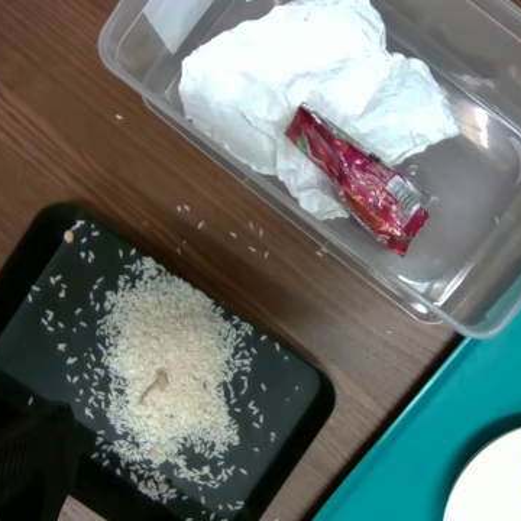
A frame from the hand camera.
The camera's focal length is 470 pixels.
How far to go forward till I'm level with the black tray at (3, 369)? about 24.1 cm
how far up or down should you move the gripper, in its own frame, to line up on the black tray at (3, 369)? 18.1 cm down
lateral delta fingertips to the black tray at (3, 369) 25.6 cm to the left
